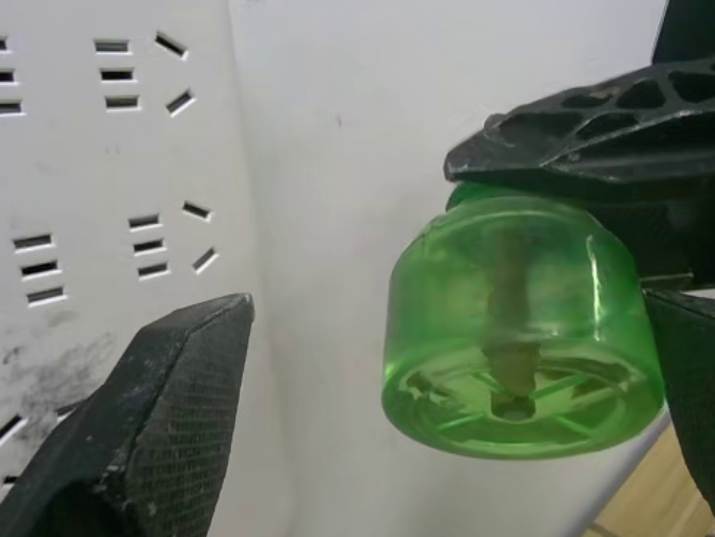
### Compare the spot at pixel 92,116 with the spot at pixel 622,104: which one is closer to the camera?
The spot at pixel 622,104.

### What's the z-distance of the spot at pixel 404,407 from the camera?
Roughly 0.098 meters.

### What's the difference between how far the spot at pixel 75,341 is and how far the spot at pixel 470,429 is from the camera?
Roughly 0.044 meters.

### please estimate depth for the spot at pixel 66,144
Roughly 0.137 meters.

